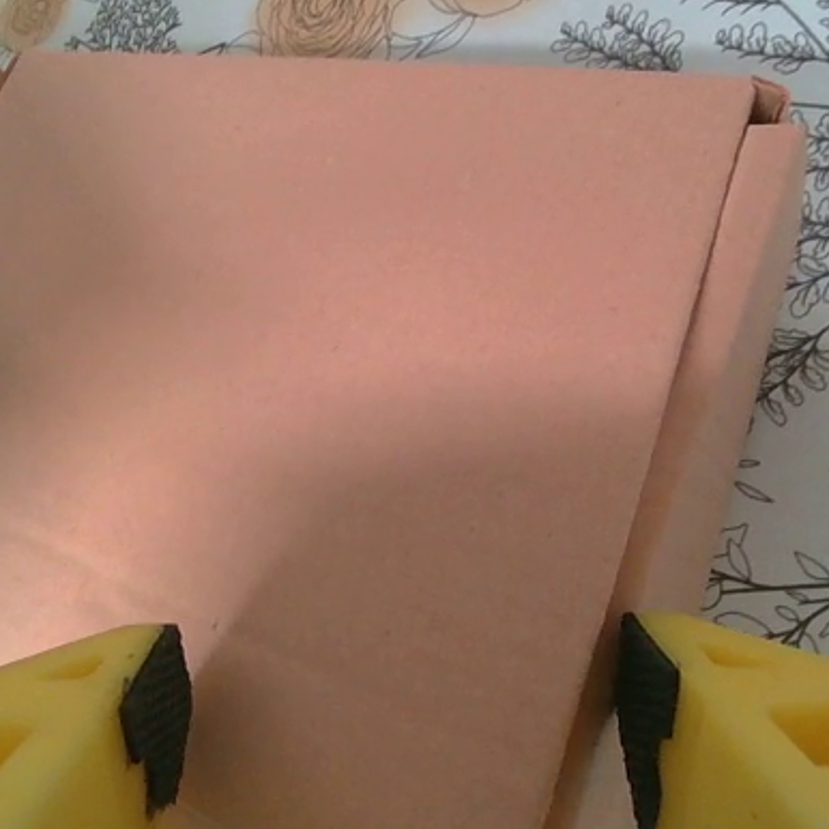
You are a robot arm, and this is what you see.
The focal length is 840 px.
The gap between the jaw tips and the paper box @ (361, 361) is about 4 cm.
